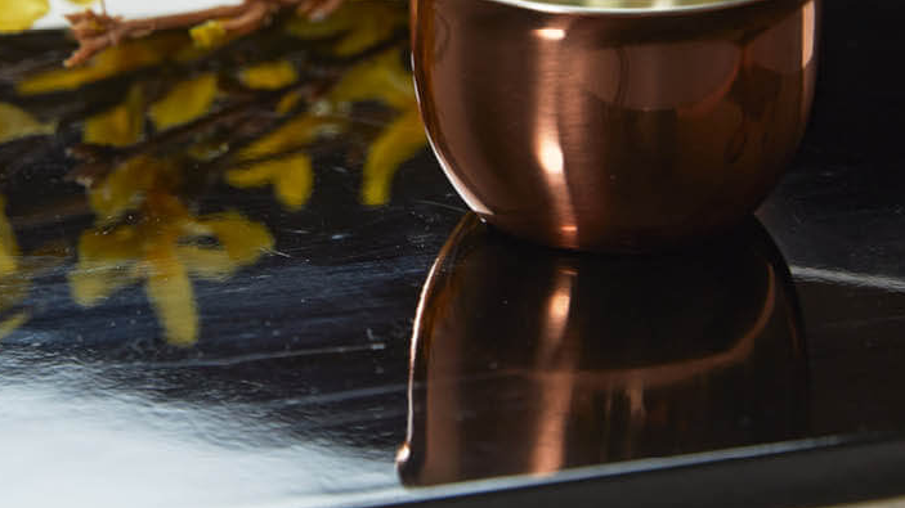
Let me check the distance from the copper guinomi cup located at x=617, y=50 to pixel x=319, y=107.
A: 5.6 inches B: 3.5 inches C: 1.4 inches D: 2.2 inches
B
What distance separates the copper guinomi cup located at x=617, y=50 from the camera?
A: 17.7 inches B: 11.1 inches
A
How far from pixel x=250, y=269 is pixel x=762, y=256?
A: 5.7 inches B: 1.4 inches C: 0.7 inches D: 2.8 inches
D
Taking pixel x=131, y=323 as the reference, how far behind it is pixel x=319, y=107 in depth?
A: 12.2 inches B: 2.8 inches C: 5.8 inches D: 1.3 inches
B
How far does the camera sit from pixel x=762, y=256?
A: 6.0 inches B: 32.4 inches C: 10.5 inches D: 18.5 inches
D
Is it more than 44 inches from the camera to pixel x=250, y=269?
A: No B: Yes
A
